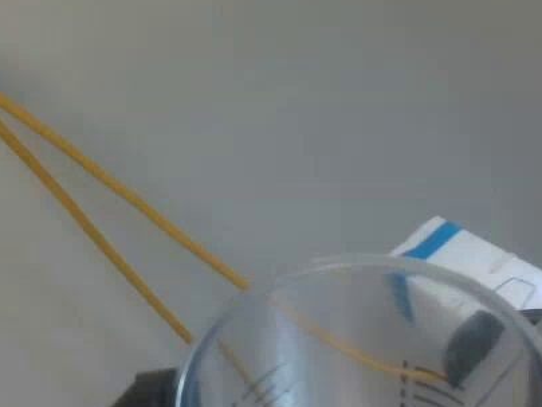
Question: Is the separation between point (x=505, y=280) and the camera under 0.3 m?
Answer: No.

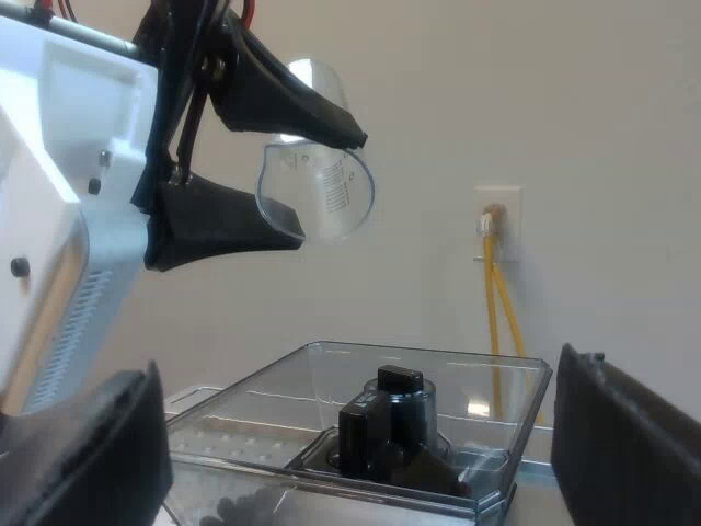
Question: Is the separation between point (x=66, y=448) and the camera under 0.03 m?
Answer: No.

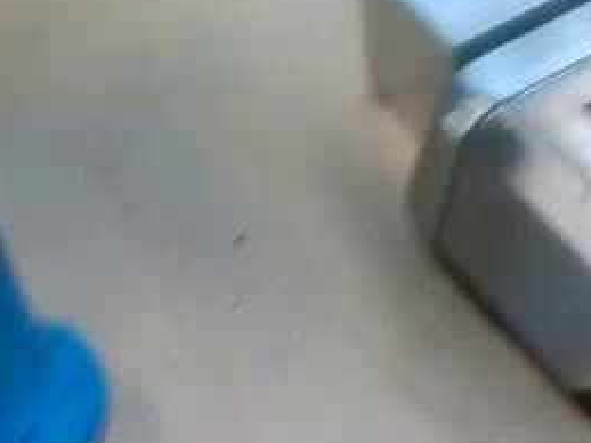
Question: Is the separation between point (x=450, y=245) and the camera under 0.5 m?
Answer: Yes.

